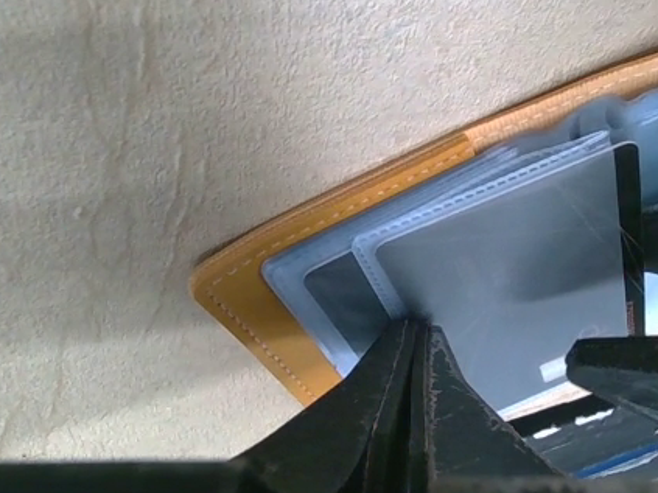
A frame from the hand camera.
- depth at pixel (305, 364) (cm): 15.5
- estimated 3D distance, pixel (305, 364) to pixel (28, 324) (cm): 5.6
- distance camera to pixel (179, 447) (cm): 17.7
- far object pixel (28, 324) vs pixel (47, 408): pixel (47, 408)
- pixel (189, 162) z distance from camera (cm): 11.0
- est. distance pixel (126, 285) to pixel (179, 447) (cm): 6.6
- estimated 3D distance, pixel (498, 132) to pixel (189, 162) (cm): 5.5
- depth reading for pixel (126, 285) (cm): 12.7
